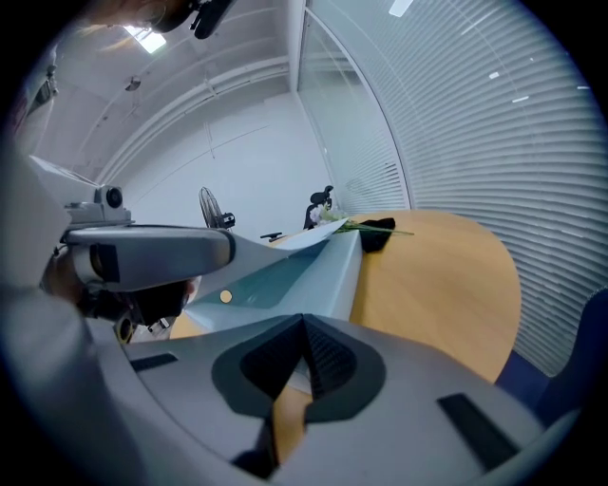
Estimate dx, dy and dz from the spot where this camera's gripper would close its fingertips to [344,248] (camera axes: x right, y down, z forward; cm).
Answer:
(7.4, -4.3, 14.7)

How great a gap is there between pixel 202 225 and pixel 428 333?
2.31m

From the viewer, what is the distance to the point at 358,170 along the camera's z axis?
960 millimetres

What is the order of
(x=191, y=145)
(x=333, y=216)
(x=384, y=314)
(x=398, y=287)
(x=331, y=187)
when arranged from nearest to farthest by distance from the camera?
(x=384, y=314) < (x=398, y=287) < (x=333, y=216) < (x=331, y=187) < (x=191, y=145)

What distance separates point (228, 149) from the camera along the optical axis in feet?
5.24

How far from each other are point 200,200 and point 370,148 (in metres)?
1.57

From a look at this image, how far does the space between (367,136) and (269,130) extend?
151.2 centimetres

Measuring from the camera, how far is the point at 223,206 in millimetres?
1726

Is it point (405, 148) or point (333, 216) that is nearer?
point (333, 216)

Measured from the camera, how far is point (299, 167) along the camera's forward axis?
1.67m

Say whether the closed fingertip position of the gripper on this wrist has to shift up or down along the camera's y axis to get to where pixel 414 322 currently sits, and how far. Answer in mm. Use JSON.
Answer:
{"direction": "down", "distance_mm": 36}

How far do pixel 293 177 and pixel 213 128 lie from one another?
1459 millimetres

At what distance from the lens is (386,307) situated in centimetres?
16.4

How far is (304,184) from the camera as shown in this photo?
1.72 meters

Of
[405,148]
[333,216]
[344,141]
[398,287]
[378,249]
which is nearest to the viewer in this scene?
[398,287]

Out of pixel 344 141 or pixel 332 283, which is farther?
pixel 344 141

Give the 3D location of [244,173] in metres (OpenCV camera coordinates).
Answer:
(-0.820, -0.909, 1.673)

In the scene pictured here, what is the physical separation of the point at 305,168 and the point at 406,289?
180.9 centimetres

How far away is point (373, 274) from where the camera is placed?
0.794 ft

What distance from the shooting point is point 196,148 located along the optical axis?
153.4 centimetres

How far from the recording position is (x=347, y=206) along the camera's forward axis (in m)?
1.44

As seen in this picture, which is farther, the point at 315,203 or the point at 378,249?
the point at 315,203

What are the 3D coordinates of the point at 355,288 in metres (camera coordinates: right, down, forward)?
(0.079, 0.075, 0.221)

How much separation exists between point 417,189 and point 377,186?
0.31 m

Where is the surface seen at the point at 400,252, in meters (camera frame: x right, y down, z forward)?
(0.202, 0.021, 0.278)

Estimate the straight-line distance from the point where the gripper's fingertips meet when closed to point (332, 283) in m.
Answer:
0.07

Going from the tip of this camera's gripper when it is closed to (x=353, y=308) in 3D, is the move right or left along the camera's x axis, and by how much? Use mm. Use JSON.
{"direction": "right", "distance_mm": 72}
